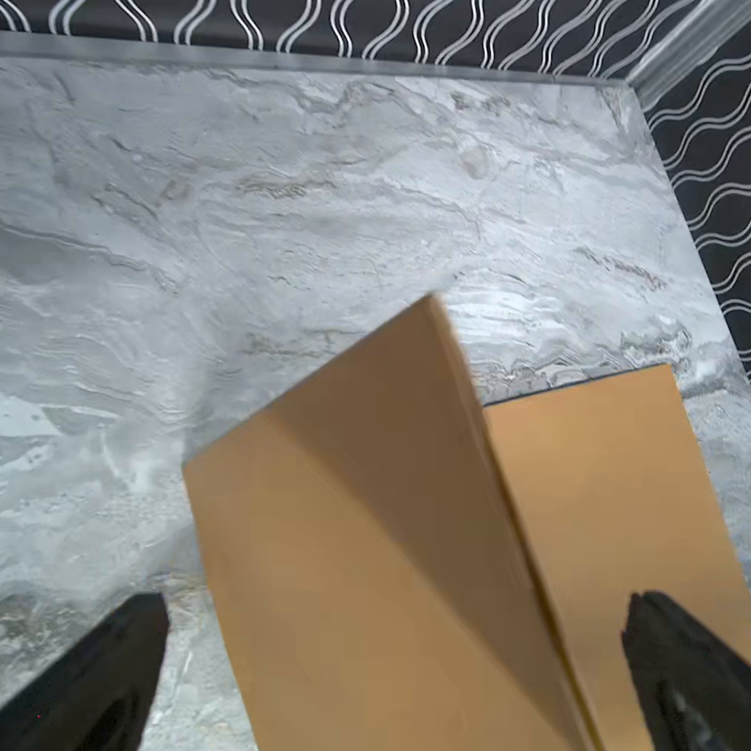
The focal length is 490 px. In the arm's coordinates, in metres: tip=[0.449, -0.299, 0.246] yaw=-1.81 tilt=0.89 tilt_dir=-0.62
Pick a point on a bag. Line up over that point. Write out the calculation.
Bag: pixel (380, 579)
Going straight down, the gripper lands at: (274, 575)
Offset right in the image: about 0.022 m
Offset up in the image: about 0.002 m
Image right, in the arm's axes = (cos(yaw), sin(yaw)) = (cos(-1.81), sin(-1.81)) = (-0.237, -0.972)
Image up, in the arm's axes = (-sin(yaw), cos(yaw)) = (0.972, -0.237)
Move = offset right * image right + offset up * image up = 0.022 * (-0.237, -0.972) + 0.002 * (0.972, -0.237) = (-0.003, -0.022) m
New position = tip + move = (0.449, -0.299) + (-0.003, -0.022) = (0.446, -0.321) m
Length of the move = sqrt((-0.003)^2 + (-0.022)^2) = 0.022 m
Lined up before the move (within 0.02 m)? 0.022 >= 0.02, so no
